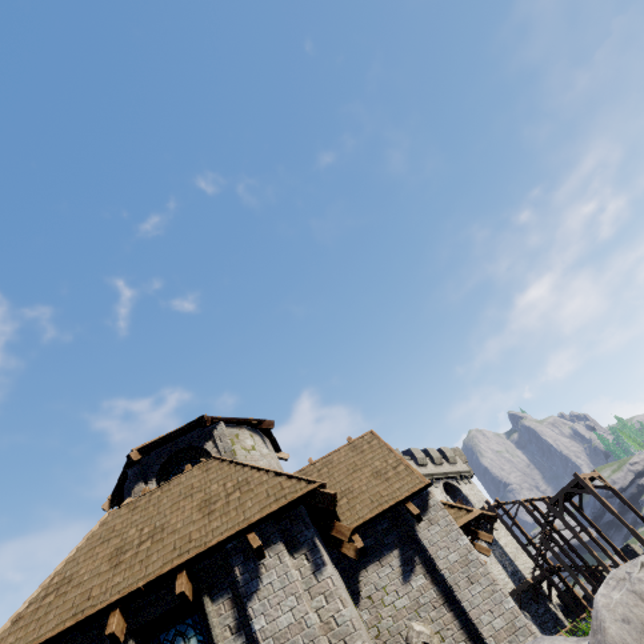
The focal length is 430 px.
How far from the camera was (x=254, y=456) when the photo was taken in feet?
45.5

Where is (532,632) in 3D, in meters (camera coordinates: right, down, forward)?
(4.32, 6.55, 7.99)

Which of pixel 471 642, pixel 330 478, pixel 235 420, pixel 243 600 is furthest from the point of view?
pixel 235 420

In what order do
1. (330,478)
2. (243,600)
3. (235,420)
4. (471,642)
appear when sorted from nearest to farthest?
(243,600)
(471,642)
(330,478)
(235,420)

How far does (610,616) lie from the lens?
190 inches

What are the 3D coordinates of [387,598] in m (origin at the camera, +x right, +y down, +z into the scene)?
(1.50, 6.54, 9.06)

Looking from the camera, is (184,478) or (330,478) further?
(330,478)

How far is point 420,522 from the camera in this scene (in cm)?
966

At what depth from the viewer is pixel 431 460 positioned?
3918 centimetres

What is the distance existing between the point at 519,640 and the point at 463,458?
122 feet

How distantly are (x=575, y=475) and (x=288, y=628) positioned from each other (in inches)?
1150

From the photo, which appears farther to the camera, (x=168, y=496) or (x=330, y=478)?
(x=330, y=478)

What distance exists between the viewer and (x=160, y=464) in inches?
535

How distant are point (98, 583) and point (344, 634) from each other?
189 inches

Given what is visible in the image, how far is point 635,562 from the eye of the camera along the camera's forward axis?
5493 millimetres

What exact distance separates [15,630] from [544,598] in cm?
3742

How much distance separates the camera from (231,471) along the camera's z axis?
9759 mm

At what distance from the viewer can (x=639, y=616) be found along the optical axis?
15.3 ft

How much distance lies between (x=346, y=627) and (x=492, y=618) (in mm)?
3956

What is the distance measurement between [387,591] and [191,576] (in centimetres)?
464

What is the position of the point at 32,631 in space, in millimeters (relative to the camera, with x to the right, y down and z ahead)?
(-5160, 5675, 7019)

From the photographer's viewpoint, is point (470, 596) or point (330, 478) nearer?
point (470, 596)

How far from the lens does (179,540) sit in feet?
25.9
